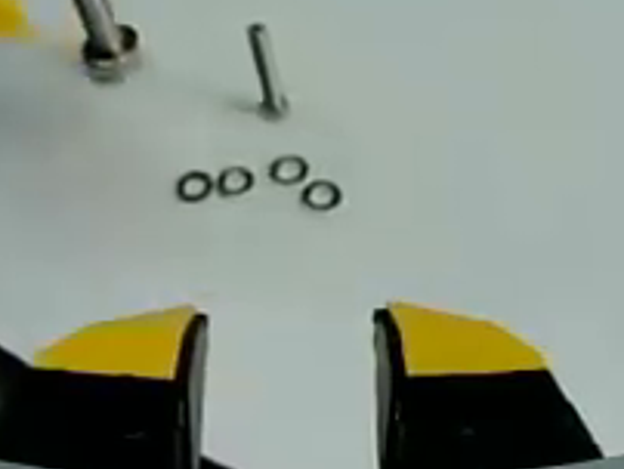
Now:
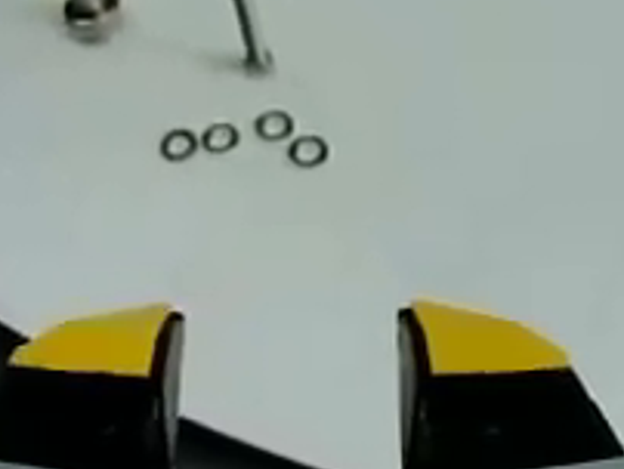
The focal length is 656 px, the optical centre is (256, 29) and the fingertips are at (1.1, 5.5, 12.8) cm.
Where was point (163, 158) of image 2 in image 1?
[178, 200]
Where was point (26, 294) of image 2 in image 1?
[31, 324]
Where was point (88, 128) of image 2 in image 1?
[103, 169]
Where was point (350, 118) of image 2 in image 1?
[365, 160]
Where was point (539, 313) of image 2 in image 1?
[519, 320]
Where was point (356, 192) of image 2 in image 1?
[369, 236]
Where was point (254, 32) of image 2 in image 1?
[271, 76]
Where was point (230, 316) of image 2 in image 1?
[242, 356]
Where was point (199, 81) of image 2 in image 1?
[215, 124]
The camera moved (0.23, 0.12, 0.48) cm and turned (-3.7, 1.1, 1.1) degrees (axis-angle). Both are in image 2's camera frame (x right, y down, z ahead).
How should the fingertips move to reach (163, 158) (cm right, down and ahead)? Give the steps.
Same point in image 1: (178, 200)
Lens distortion: small
Without the rotation = (178, 200) rotated by (3.7, -1.1, -1.1) degrees = (169, 157)
Parallax in x = 169 − 163 = 6 px, too small to triangulate
Estimated depth ≈ 31.9 cm
Right of the camera = (x − centre x) × depth ÷ focal length = (163 − 256) × 31.9 ÷ 656 = -4.5 cm
Down from the camera = (y − centre y) × depth ÷ focal length = (158 − 29) × 31.9 ÷ 656 = 6.3 cm
From the fingertips = (right, down, depth) − fingertips = (-4.5, 6.3, 31.9) − (1.1, 5.5, 12.8) = (-5.6, 0.8, 19.1) cm
Between the fingers? no
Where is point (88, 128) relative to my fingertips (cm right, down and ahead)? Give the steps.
Same point in image 1: (103, 169)
Lens distortion: small
Without the rotation = (103, 169) rotated by (3.7, -1.1, -1.1) degrees = (94, 129)
Parallax in x = 94 − 88 = 6 px, too small to triangulate
Estimated depth ≈ 34.1 cm
Right of the camera ≈ -9.0 cm
Down from the camera ≈ 5.3 cm
From the fingertips = (right, down, depth) − fingertips = (-9.0, 5.3, 34.1) − (1.1, 5.5, 12.8) = (-10.1, -0.2, 21.3) cm
Between the fingers? no
